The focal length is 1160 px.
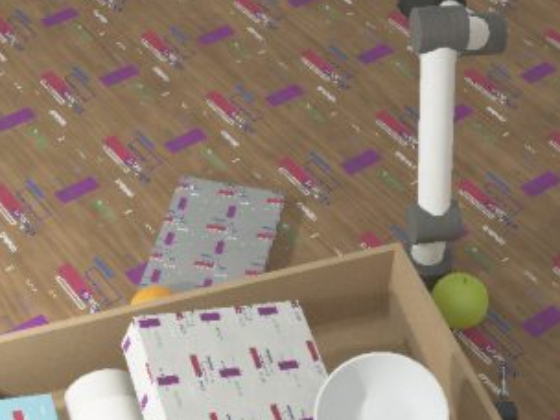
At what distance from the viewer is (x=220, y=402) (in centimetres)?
125.6

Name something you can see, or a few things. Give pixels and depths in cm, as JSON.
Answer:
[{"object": "book", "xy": [212, 234], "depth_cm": 158.5}]

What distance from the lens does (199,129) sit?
177.9 cm

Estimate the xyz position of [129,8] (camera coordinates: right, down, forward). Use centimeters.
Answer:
(-25.7, -34.3, 199.3)

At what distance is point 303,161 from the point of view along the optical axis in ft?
5.704

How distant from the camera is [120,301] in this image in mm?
1529

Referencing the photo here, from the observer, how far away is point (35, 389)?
4.598 feet

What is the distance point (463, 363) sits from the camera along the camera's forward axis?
1.328m

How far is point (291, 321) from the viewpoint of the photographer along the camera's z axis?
1362 mm

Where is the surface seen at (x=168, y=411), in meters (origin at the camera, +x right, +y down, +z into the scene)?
(-0.119, 0.216, 1.226)

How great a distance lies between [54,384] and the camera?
4.613ft

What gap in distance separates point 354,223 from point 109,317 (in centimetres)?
43.8
